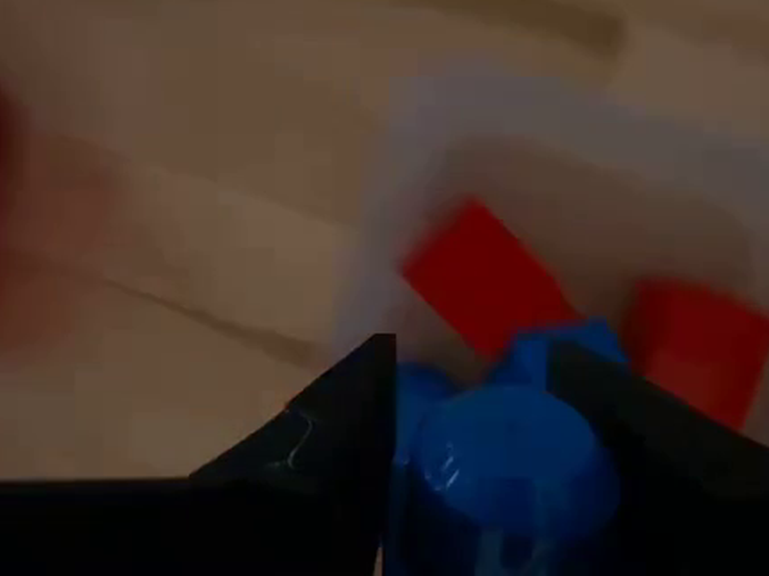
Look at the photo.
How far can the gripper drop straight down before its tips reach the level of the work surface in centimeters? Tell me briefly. The tips are 9.4cm up.
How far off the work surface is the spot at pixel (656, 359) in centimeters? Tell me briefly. It's 3.4cm up.
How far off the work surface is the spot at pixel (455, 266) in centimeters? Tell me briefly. Its height is 3.9cm.
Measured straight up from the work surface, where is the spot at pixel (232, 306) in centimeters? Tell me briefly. Its height is 0.0cm.
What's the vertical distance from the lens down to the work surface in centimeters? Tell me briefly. The camera is at 20.1cm.
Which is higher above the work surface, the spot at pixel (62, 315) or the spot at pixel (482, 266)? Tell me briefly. It's the spot at pixel (482, 266).
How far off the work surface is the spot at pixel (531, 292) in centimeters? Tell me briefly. It's 3.6cm up.
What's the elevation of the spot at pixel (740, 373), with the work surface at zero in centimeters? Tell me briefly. It's 3.3cm up.
